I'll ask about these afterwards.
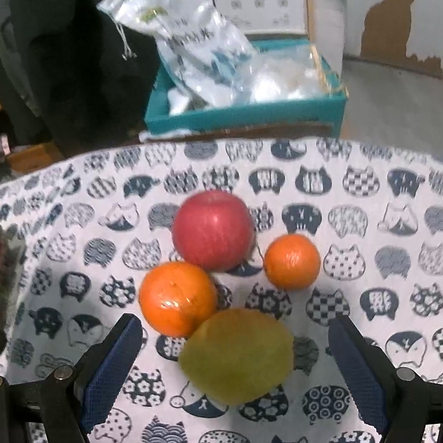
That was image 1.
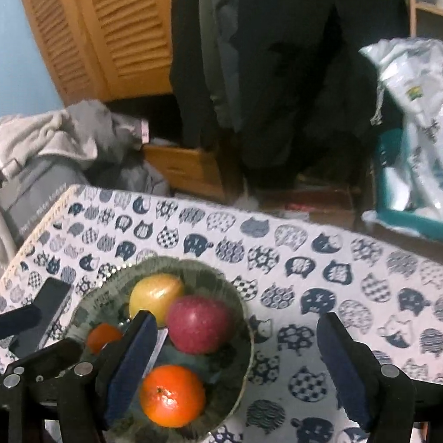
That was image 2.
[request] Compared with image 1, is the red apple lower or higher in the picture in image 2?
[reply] lower
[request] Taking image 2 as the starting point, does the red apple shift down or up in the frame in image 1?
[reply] up
